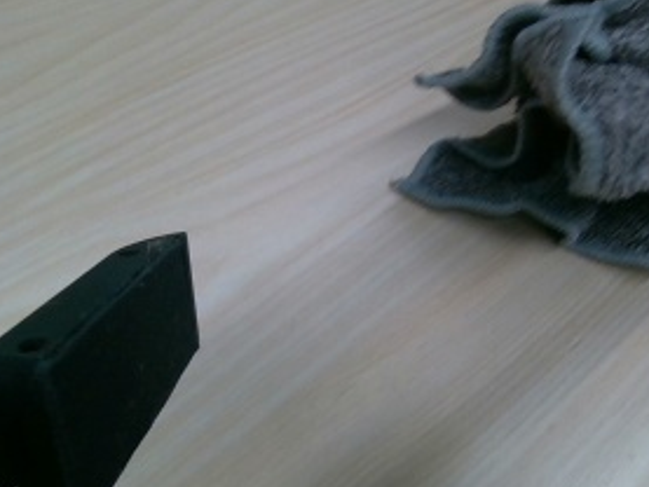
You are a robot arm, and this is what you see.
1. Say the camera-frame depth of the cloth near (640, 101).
In this image, the depth of the cloth near (640, 101) is roughly 14.3 centimetres.
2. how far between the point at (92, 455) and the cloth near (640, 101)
In the real scene, the point at (92, 455) and the cloth near (640, 101) are separated by 16.2 centimetres, point to point.
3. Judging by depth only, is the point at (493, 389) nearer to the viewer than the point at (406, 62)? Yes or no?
Yes.
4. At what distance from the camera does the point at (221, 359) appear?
As far as I can tell, the point at (221, 359) is 15.7 centimetres from the camera.
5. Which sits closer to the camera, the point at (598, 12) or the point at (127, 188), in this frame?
In the depth comparison of the point at (598, 12) and the point at (127, 188), the closer one is the point at (598, 12).
